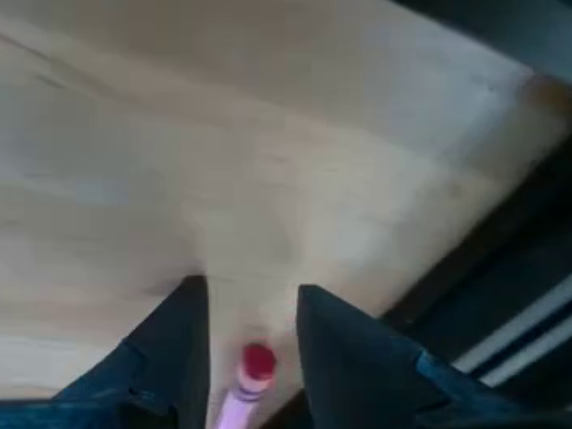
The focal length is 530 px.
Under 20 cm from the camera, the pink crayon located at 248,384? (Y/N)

Y

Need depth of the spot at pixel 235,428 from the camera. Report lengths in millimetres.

149

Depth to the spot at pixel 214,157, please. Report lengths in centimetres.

8.7

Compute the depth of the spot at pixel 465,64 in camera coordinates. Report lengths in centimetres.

8.5

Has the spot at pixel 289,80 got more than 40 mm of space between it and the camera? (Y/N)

Y

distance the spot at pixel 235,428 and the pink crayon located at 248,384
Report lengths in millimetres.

25

